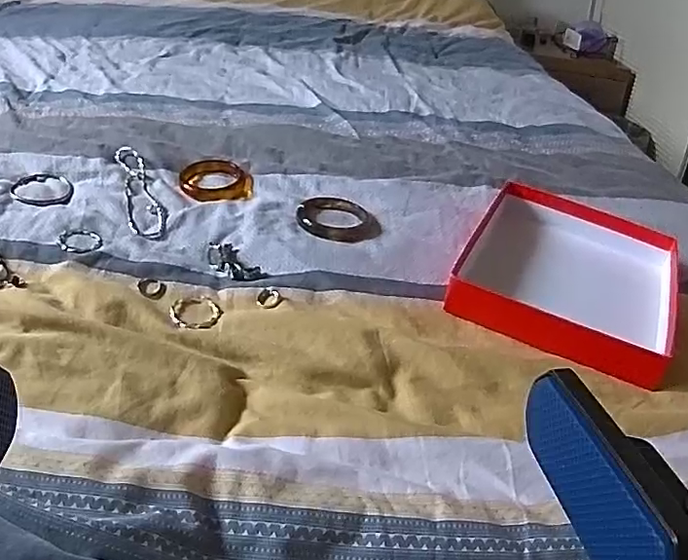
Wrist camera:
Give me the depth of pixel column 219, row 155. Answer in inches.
About 27.8 inches.
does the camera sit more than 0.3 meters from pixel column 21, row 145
yes
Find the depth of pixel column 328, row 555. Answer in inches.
12.4 inches from the camera.
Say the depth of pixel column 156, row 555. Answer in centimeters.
About 29.3 centimeters from the camera.
